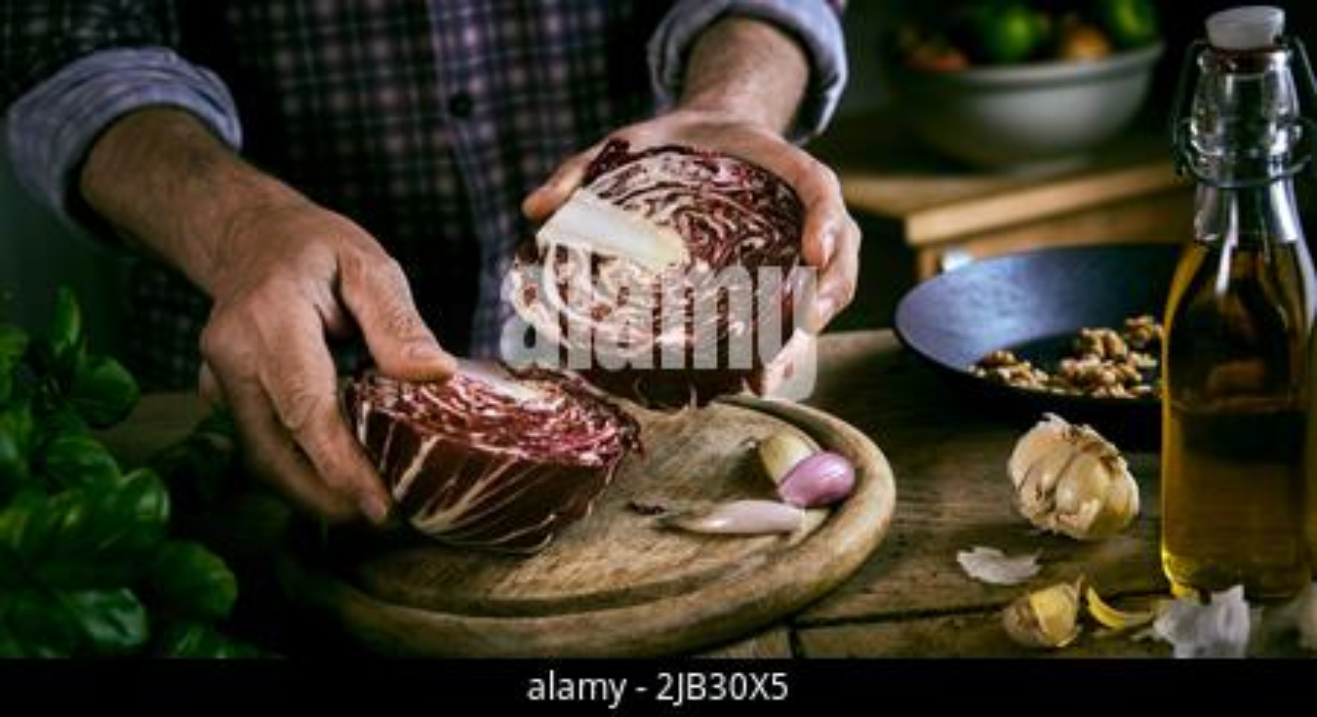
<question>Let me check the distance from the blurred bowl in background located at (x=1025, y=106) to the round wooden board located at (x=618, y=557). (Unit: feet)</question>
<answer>My estimate is 3 feet.</answer>
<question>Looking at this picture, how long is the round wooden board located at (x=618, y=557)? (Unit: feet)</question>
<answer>around 1 foot</answer>
